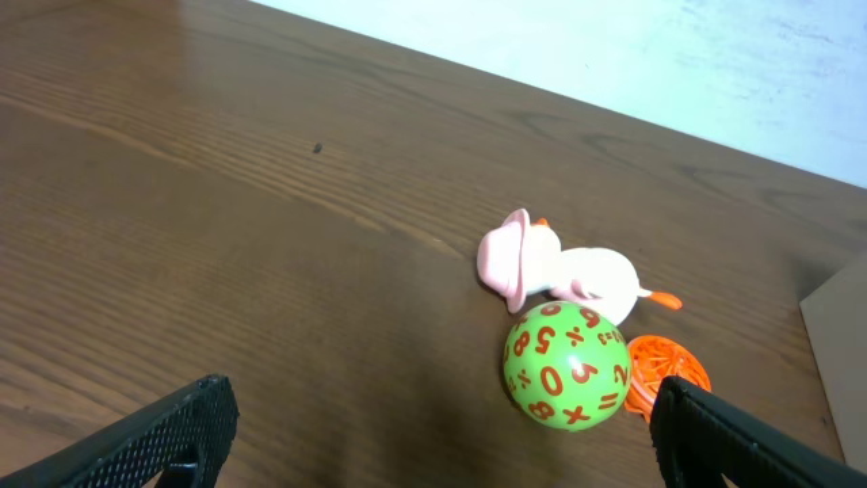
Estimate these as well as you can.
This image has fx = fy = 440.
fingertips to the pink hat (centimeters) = 19.7
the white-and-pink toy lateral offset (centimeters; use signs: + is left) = -9.8
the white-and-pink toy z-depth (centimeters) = 28.2
